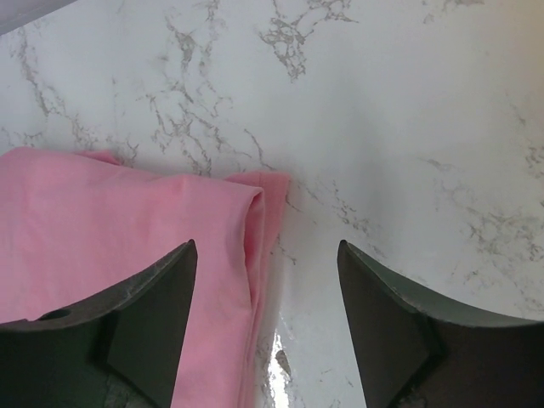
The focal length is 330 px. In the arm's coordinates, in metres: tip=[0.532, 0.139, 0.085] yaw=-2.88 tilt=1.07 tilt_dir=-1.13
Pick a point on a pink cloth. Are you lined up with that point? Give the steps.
Pink cloth: at (86, 221)
Going straight down, the gripper lands at: (299, 254)
Gap right in the image ~ -0.140 m
Gap up in the image ~ 0.024 m
Image right, in the arm's axes = (cos(yaw), sin(yaw)) = (cos(-2.88), sin(-2.88)) = (-0.966, -0.259)
Image up, in the arm's axes = (-sin(yaw), cos(yaw)) = (0.259, -0.966)
Move = gap right * image right + gap up * image up = -0.140 * (-0.966, -0.259) + 0.024 * (0.259, -0.966) = (0.141, 0.013) m
New position = tip + move = (0.532, 0.139) + (0.141, 0.013) = (0.673, 0.152) m
Length of the move = sqrt(0.141**2 + 0.013**2) = 0.142 m
Lined up (within 0.02 m)? 0.142 >= 0.02, so no
